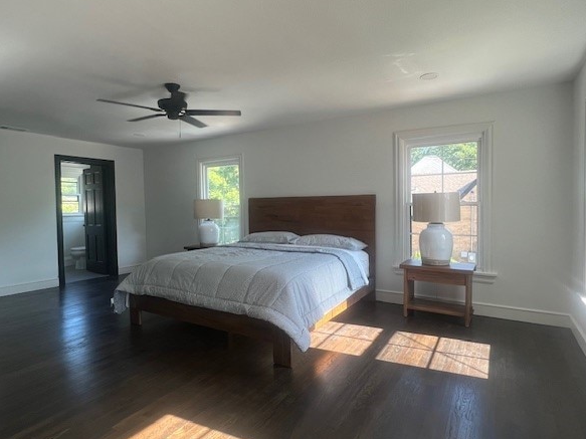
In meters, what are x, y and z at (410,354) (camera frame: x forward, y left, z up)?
(2.81, -0.92, -1.06)

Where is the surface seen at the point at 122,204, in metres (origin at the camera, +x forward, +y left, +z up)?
(6.35, 3.08, 0.27)

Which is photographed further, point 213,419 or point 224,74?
point 224,74

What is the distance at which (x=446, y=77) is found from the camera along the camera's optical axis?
3.17 m

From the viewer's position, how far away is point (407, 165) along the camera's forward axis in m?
4.20

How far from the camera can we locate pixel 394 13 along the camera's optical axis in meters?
2.10

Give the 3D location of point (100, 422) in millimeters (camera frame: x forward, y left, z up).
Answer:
(1942, 1063, -1118)

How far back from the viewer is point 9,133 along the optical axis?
485 cm

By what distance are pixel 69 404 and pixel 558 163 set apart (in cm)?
440

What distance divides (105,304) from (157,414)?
9.23ft

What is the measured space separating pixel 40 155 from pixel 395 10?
17.6 ft

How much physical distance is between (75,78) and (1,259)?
3.29 m

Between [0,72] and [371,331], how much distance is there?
3859 millimetres

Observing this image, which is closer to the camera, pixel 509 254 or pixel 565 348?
pixel 565 348

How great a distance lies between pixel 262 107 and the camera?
13.3ft

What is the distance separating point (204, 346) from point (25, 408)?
127 cm

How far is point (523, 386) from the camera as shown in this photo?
2300 mm

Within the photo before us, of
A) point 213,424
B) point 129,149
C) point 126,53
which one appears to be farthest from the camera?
point 129,149

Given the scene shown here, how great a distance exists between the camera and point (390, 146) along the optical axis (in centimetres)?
425

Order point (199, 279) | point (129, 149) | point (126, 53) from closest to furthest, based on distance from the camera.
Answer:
point (126, 53) → point (199, 279) → point (129, 149)

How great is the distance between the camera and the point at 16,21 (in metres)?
2.10

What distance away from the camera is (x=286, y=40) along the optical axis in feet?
7.98
